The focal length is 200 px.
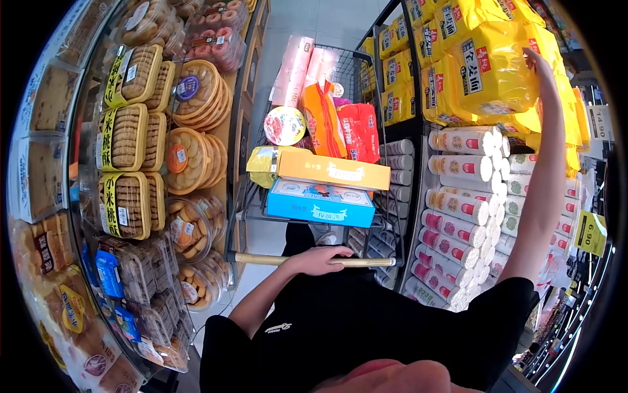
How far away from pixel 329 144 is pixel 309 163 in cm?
9.5

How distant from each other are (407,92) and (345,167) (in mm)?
587

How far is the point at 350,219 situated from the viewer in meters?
0.509

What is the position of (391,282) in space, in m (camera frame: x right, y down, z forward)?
(0.350, 0.389, 0.802)

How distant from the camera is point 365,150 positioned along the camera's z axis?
575mm

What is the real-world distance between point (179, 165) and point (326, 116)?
19.75 inches

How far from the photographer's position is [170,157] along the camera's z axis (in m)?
0.551

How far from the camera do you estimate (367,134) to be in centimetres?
56.7

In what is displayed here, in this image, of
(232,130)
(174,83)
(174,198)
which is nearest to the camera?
(174,83)

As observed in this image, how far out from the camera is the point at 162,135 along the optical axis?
0.399 metres

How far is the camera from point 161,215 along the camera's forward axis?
1.402 feet

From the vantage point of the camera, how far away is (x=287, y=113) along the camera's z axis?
23.41 inches

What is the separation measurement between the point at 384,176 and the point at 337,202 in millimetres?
137

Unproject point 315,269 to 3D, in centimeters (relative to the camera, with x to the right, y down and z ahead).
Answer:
(0.4, 16.4, 43.3)

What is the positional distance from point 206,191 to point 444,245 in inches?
37.60

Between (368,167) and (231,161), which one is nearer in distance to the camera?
(368,167)

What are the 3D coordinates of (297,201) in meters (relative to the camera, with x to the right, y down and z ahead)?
(-0.041, 0.013, 0.499)

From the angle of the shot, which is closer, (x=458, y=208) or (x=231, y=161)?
(x=458, y=208)

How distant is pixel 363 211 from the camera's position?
1.647 feet

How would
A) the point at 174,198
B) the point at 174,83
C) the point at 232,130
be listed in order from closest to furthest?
the point at 174,83
the point at 174,198
the point at 232,130

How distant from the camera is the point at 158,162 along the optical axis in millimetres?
407

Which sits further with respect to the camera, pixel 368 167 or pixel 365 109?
pixel 365 109

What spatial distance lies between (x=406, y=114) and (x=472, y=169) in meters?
0.455
